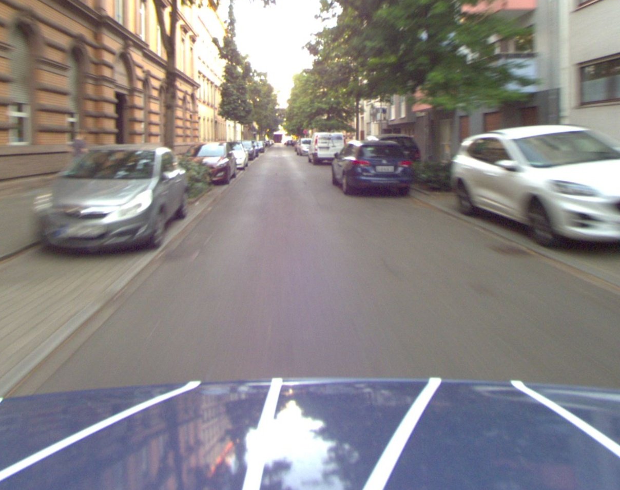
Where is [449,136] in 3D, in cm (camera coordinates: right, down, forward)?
(714, -559, 2381)

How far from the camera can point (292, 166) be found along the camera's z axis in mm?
23429

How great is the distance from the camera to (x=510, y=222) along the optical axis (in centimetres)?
886

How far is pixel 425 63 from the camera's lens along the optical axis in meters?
11.7

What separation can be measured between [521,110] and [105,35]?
1502 centimetres

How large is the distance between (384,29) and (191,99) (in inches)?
874

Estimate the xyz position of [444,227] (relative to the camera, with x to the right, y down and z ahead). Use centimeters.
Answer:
(237, -36, 859)

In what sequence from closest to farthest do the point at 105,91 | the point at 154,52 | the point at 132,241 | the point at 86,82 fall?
the point at 132,241
the point at 86,82
the point at 105,91
the point at 154,52

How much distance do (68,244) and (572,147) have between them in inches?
318

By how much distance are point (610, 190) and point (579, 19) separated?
9.24m

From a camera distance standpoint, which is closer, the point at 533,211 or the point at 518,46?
the point at 533,211

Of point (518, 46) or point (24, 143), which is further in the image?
point (518, 46)

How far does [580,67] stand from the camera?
42.2 ft

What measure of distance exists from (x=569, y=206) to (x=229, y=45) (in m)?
25.2

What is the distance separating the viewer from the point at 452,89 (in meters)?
12.0

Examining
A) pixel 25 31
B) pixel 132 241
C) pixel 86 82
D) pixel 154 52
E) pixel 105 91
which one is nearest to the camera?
pixel 132 241

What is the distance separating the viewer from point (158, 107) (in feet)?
78.1

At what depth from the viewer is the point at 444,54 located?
496 inches

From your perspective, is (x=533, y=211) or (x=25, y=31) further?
(x=25, y=31)

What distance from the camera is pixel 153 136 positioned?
23.1 meters

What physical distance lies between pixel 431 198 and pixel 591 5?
671 centimetres

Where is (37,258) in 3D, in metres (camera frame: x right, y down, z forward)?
(-3.75, 0.18, 6.37)

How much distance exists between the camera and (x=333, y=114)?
135ft
